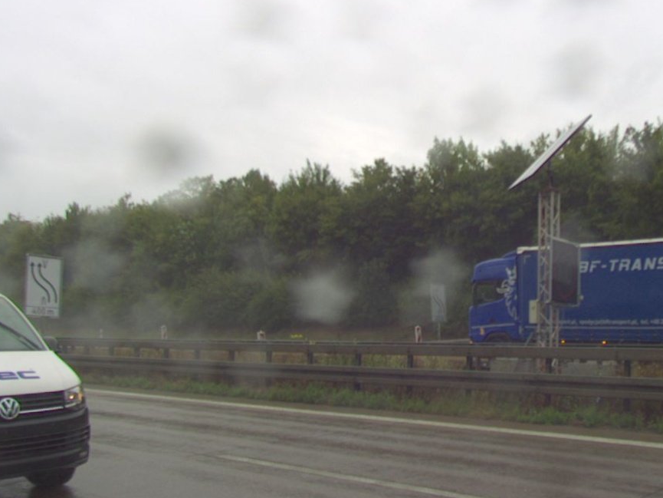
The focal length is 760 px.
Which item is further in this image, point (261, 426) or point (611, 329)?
point (611, 329)

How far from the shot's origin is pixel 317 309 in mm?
50787

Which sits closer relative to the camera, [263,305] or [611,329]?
[611,329]

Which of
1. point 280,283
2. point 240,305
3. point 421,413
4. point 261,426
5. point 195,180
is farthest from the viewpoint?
point 195,180

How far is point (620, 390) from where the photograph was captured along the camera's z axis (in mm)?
10454

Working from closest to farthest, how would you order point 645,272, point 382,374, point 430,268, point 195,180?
point 382,374, point 645,272, point 430,268, point 195,180

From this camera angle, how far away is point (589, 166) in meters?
40.7

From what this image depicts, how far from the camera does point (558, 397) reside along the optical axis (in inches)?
445

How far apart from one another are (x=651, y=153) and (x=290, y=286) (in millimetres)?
24882

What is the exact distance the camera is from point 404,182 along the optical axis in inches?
1966

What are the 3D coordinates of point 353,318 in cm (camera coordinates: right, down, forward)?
(143, 422, 4756)

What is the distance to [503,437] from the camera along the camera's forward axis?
1165cm

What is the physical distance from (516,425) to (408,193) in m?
39.0

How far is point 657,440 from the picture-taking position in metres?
9.17

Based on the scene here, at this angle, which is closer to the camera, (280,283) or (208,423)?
(208,423)

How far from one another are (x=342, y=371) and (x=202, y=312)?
43668mm

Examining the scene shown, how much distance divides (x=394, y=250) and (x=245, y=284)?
44.9ft

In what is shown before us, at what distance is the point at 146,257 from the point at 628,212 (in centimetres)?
4409

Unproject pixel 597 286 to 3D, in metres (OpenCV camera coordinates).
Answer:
(8.56, 1.15, 23.99)

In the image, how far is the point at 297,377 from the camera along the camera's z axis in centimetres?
1534

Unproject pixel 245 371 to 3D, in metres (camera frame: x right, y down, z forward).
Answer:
(-1.86, 2.60, 16.83)

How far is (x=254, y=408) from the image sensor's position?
45.0 feet

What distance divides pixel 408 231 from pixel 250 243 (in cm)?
1458
